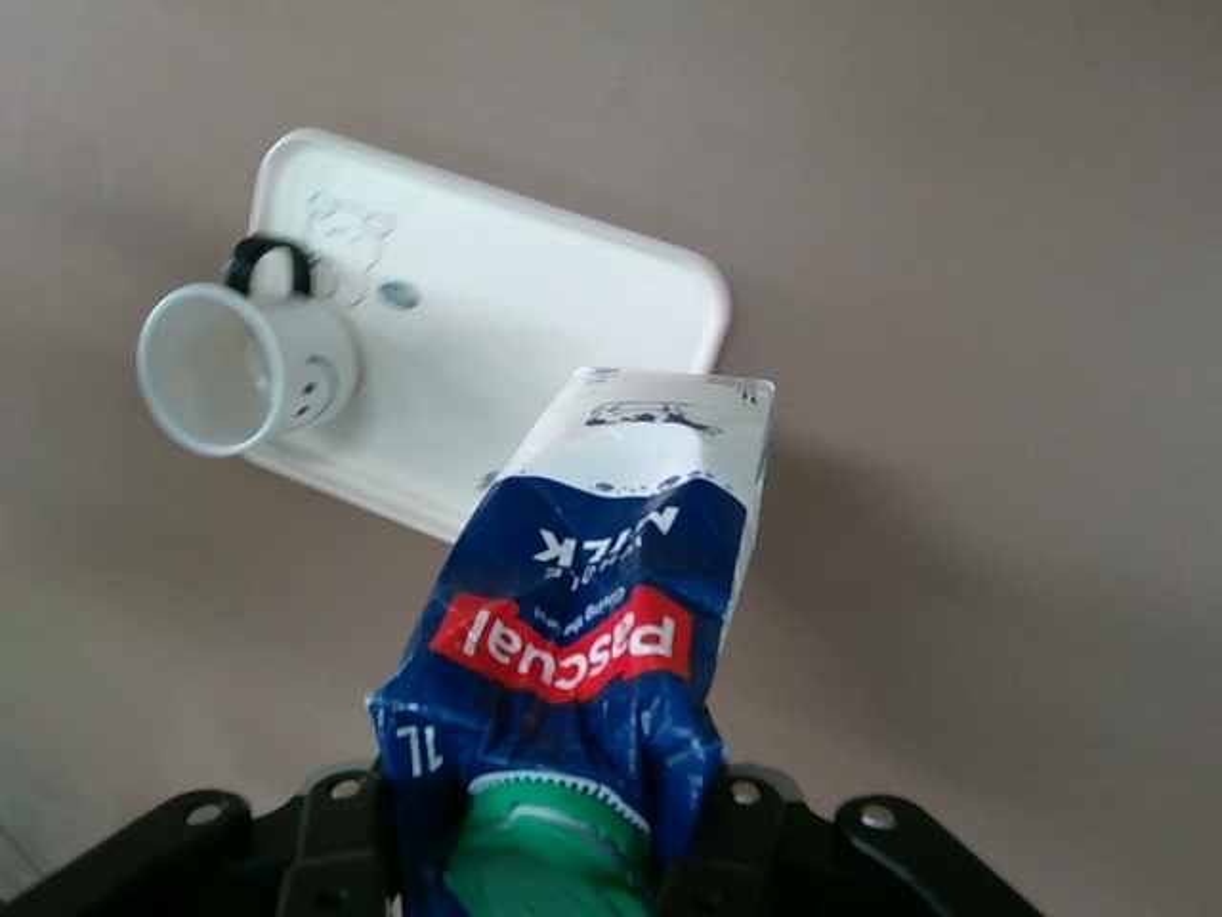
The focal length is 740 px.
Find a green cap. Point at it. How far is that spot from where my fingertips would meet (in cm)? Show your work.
Where the fingertips would meet: pixel (567, 730), depth ≈ 16.4 cm
Green cap: pixel (545, 851), depth ≈ 10.3 cm
Ahead = object depth − fingertip depth = 10.3 − 16.4 = -6.1 cm
Right of the fingertips ≈ 0.1 cm
Down from the fingertips ≈ -0.5 cm
Total distance = √(ahead² + right² + down²) = √((-6.1)² + 0.1² + (-0.5)²) = 6.1 cm
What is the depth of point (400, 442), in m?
0.495
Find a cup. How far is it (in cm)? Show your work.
Location: (239, 367)
Opposite edges: (154, 418), (325, 303)
Span in pixels = √((325 − 154)² + (418 − 303)²) = 206 px
Actual span ≈ 12.0 cm
Distance = focal length × actual span / span in pixels = 740 × 12.0 / 206 = 43.1 cm
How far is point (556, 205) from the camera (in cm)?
44.1
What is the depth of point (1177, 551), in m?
0.400
